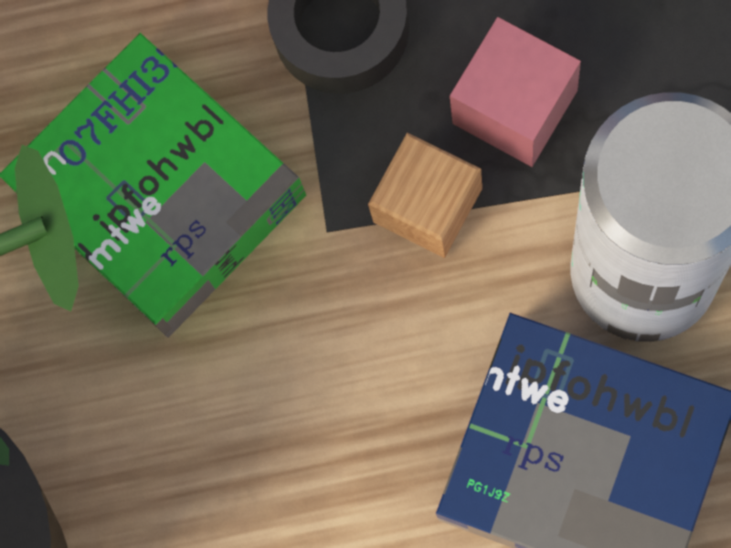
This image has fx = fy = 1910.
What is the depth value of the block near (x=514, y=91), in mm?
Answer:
674 mm
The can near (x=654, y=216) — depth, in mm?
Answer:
560 mm
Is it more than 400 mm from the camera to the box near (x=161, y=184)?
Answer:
yep
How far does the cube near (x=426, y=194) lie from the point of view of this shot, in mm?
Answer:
673 mm
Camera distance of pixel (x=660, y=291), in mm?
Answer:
598 mm
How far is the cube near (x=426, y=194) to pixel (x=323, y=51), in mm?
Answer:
70 mm
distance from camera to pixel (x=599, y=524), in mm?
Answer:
646 mm
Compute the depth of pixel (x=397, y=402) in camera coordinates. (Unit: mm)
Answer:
689 mm
